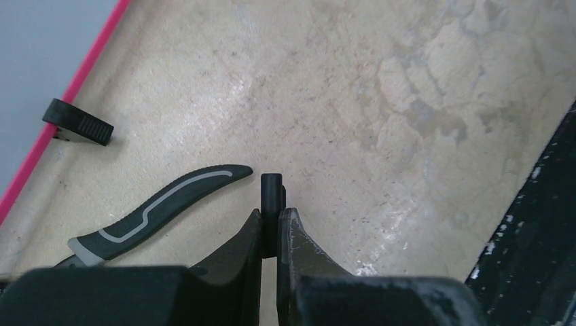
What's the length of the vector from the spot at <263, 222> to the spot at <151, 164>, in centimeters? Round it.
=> Around 9 centimeters, point to point.
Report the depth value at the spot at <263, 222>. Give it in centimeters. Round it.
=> Somewhere near 13 centimeters.
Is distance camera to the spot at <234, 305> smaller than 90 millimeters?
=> Yes
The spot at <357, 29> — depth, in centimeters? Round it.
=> The spot at <357, 29> sits about 22 centimeters away.
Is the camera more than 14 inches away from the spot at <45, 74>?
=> No
